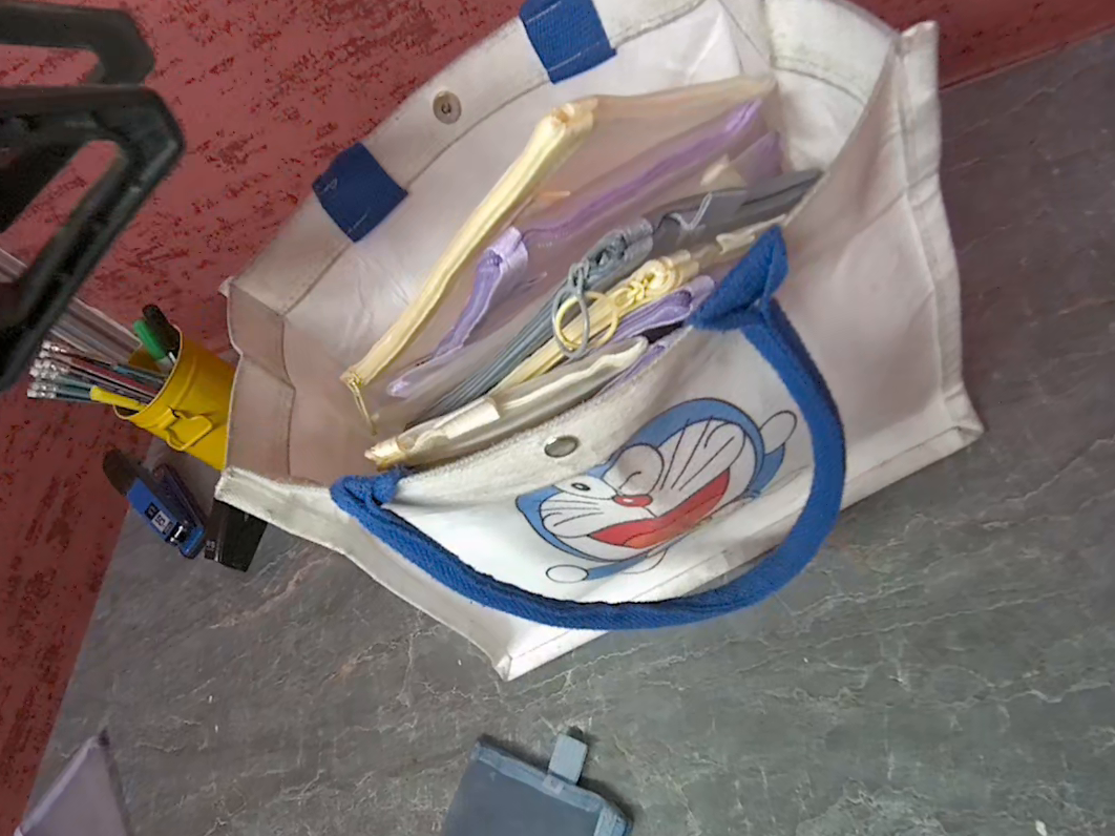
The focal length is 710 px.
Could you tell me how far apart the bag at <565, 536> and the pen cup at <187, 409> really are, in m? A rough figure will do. 0.46
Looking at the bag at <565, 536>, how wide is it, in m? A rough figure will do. 0.29
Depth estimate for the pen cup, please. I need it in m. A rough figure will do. 0.64
